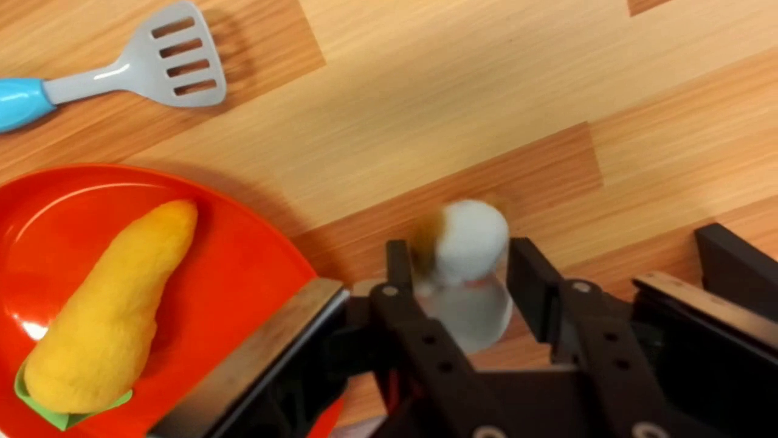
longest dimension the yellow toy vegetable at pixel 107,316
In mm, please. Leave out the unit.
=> 104
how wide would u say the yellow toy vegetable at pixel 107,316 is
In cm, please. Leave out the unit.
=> 3.7
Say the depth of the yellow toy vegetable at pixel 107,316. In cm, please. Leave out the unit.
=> 17.7
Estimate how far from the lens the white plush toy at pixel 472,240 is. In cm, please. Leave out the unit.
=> 16.0
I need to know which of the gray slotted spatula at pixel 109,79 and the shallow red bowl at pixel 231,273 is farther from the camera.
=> shallow red bowl
